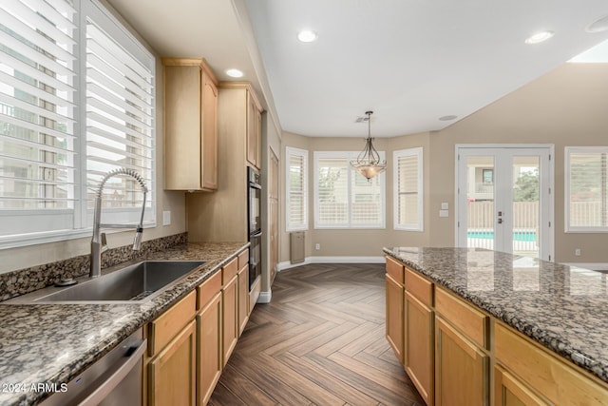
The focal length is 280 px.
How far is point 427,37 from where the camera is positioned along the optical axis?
7.54 feet

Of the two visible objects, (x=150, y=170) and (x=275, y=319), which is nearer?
(x=150, y=170)

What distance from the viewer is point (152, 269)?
5.80ft

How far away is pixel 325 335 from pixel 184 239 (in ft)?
5.27

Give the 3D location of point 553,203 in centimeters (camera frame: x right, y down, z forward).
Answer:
(449, 2, 502)

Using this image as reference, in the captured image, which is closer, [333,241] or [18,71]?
[18,71]

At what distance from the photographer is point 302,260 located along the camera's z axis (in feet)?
17.8

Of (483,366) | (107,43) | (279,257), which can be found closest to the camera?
(483,366)

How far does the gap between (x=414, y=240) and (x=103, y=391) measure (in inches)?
209

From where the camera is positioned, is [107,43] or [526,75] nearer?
[107,43]

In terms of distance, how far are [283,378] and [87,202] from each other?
169cm

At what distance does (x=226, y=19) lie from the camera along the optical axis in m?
1.74

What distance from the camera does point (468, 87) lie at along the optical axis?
325 centimetres

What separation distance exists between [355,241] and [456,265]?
13.5 ft

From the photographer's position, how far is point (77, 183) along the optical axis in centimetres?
139

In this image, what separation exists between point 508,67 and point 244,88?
2659mm

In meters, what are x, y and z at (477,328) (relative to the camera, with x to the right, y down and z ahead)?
(0.68, 0.49, 1.09)

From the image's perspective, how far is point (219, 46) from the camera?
2.06 m

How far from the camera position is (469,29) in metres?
2.20

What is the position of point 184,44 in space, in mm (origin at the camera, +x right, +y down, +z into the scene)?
(-877, -1168, 2049)

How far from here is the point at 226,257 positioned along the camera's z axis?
1915 mm

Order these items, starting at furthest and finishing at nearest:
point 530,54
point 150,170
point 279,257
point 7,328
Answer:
point 279,257 > point 530,54 > point 150,170 > point 7,328

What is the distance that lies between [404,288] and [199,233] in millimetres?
1864
